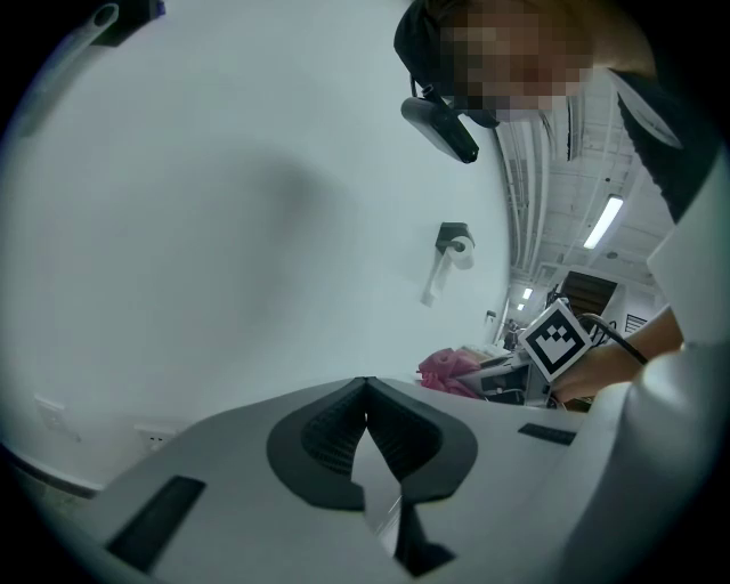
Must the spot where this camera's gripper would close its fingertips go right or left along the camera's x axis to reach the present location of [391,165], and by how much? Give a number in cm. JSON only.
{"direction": "right", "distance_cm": 6.7}

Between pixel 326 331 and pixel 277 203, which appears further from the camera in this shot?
pixel 326 331

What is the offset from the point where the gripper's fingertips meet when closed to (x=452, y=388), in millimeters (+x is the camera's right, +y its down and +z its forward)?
(128, 92, 115)

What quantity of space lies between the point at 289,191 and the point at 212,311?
22.5 cm

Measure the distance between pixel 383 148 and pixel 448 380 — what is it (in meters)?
0.505

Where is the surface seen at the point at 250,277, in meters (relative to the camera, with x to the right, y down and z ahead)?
(-0.173, -0.023, 0.241)

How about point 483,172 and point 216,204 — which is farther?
point 483,172

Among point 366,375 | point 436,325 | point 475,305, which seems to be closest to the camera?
point 366,375

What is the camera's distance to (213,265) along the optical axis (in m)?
0.201

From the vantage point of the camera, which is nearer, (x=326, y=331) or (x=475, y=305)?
(x=326, y=331)

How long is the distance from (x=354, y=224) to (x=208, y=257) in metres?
0.268

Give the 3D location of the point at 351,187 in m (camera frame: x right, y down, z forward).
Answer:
(-0.021, -0.215, 0.322)

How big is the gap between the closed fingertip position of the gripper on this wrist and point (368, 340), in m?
0.353

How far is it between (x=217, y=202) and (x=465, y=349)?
150.5 cm

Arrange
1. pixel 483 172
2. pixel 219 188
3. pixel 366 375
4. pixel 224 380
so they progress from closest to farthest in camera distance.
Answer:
pixel 219 188 < pixel 224 380 < pixel 366 375 < pixel 483 172

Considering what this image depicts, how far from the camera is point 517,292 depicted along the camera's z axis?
374.8 cm

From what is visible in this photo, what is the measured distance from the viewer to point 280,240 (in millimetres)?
259

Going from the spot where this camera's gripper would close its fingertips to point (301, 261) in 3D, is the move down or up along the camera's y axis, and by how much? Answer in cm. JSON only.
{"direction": "up", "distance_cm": 10.7}

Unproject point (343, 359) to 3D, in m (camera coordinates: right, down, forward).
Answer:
(-0.045, 0.167, 0.411)

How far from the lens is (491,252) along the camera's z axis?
4.335ft

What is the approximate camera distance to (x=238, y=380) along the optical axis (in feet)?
0.822

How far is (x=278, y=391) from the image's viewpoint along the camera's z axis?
0.309m

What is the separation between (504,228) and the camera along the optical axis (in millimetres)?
1741

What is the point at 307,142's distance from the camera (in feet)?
0.787

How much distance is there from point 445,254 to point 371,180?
38.3 centimetres

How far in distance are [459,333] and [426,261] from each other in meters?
0.785

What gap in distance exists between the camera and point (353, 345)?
41.9cm
